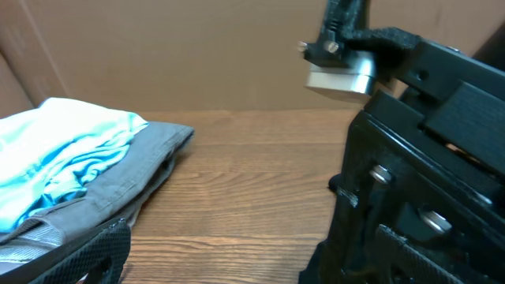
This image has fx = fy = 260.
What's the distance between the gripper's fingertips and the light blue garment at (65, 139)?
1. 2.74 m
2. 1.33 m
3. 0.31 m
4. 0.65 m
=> 3.
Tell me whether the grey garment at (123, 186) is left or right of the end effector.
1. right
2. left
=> 2.
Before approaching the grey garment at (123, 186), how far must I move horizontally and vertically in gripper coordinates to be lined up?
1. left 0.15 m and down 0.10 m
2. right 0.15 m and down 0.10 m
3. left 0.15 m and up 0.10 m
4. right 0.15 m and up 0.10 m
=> 1.
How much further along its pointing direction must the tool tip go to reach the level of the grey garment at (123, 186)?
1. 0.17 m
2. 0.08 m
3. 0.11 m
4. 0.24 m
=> 1.
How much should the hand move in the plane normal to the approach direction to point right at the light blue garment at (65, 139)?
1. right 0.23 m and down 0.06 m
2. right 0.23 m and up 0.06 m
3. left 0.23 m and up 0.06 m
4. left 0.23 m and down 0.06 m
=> 4.
